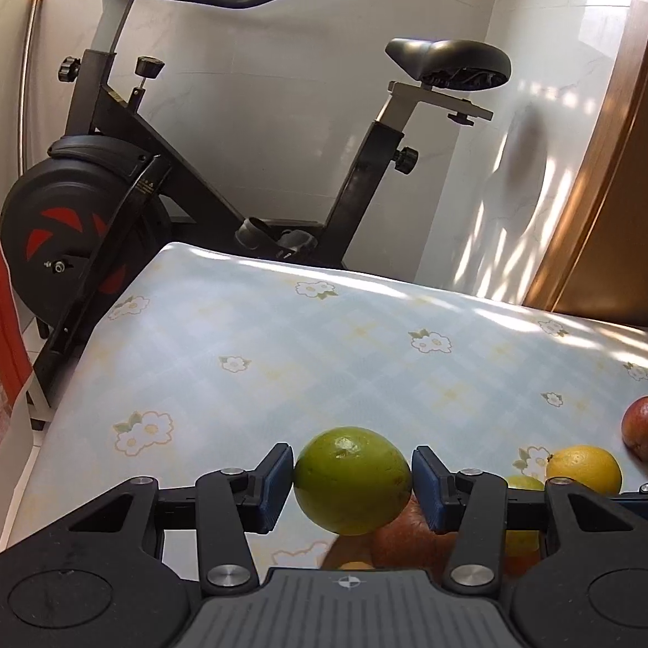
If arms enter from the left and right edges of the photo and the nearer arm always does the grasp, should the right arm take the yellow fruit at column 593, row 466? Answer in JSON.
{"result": "yes"}
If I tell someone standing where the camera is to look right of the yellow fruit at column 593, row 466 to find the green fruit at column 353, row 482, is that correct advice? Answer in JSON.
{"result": "no"}
